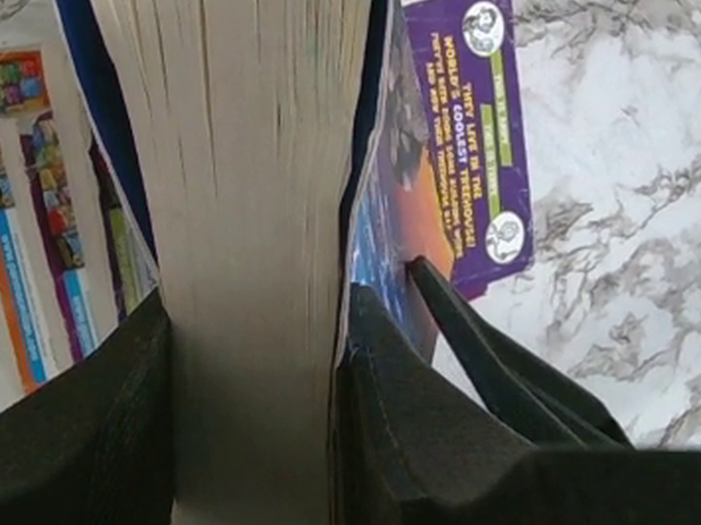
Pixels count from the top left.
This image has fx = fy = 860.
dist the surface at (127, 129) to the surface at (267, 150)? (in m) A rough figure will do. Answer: The distance is about 0.02 m.
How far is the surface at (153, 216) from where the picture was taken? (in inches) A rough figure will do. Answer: Somewhere near 5 in.
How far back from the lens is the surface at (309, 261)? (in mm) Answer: Approximately 119 mm.
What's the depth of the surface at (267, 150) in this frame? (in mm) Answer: Somewhere near 116 mm.
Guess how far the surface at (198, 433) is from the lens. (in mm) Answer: 124 mm, roughly.
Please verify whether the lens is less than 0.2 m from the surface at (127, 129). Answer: yes
